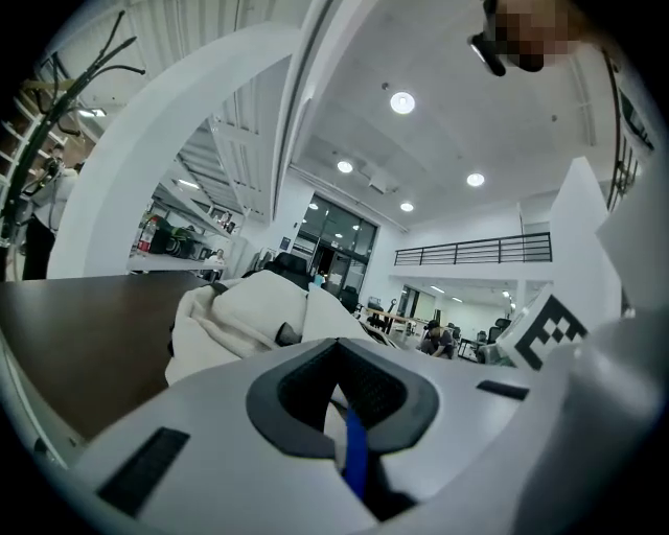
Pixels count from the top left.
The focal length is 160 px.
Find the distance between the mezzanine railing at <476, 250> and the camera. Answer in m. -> 4.08
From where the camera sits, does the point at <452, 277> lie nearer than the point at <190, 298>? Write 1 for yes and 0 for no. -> 0
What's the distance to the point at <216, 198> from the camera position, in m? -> 1.78
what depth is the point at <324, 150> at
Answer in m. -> 5.40
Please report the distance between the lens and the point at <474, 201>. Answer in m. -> 4.68
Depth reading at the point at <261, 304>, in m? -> 0.19
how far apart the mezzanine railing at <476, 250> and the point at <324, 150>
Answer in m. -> 6.48
